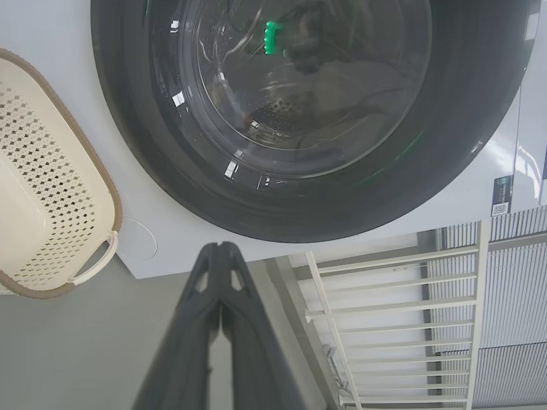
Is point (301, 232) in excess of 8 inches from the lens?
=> yep
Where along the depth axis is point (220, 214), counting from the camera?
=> 43.0 centimeters
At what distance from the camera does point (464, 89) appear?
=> 34.7 centimeters
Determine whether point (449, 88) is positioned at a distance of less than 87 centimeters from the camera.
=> yep
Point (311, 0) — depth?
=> 35.2 centimeters
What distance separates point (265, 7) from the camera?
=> 35.9 centimeters
